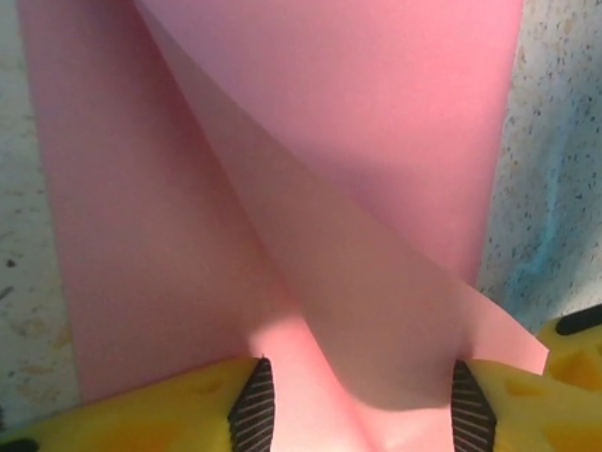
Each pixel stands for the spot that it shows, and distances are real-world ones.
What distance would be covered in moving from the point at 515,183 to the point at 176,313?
0.324ft

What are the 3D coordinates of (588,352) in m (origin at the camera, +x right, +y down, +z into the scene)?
(0.069, 0.030, 0.127)

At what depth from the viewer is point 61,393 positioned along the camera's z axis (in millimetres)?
75

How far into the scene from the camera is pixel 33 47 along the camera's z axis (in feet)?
0.20

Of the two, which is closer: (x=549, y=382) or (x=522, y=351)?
(x=549, y=382)

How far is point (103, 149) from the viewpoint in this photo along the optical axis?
6.8 cm

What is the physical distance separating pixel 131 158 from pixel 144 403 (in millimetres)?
32

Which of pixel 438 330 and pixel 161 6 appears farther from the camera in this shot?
pixel 438 330

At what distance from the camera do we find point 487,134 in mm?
124

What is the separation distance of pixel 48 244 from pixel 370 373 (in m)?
0.06

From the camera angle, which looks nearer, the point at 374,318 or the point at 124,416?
the point at 124,416

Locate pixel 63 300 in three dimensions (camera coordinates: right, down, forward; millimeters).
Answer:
(-29, 9, 71)

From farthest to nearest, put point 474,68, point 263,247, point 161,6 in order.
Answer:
point 474,68, point 263,247, point 161,6

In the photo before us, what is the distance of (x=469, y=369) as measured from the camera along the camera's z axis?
3.23 inches

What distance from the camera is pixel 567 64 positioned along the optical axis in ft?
0.46

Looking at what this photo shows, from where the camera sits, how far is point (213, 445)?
0.07 metres

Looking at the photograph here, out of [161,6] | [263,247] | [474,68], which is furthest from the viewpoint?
[474,68]

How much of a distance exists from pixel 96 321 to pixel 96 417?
1.2 cm

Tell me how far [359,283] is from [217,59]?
0.04 m

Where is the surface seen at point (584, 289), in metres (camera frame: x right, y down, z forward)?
(0.112, 0.025, 0.208)

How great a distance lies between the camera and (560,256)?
0.18m

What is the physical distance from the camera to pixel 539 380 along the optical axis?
7.7cm

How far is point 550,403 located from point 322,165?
4.9cm
